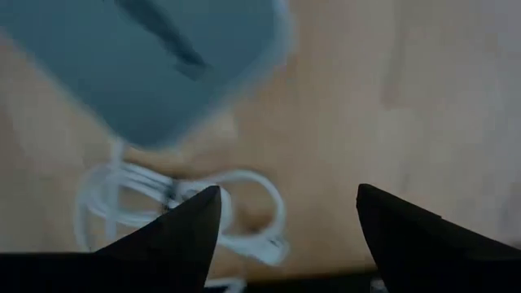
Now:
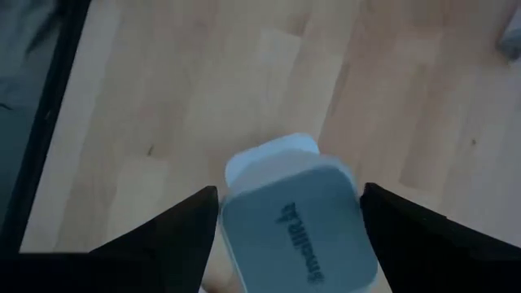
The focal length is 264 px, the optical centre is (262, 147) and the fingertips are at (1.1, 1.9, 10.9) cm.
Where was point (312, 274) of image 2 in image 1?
[181, 61]
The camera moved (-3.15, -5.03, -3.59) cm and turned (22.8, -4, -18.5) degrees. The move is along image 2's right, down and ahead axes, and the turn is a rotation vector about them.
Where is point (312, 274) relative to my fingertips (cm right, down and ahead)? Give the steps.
Match in image 1: (181, 61)
Lens distortion: small
With the camera's turn undone = (181, 61) rotated by (-22.8, 4, 18.5) degrees = (218, 151)
Shift in y = 151 - 274 = -123 px
Pixels from centre = 151 - 147 = 4 px
Depth = (focal length * move down - pixels from centre * move ahead) / shift = (264 * (-5.03) - 4 * (-3.59)) / (-123) = (-1327.92 - (-14.36)) / (-123) = -1313.56 / (-123) = 10.7 cm
Right of the camera = (x - centre x) * depth / focal length = (312 - 262) * 10.7 / 264 = 2.0 cm
Down from the camera = (y - centre y) * depth / focal length = (274 - 147) * 10.7 / 264 = 5.1 cm
Offset = (right, down, depth) - fingertips = (2.0, 5.1, 10.7) - (1.1, 1.9, 10.9) = (0.9, 3.2, -0.2) cm
Between the fingers? no
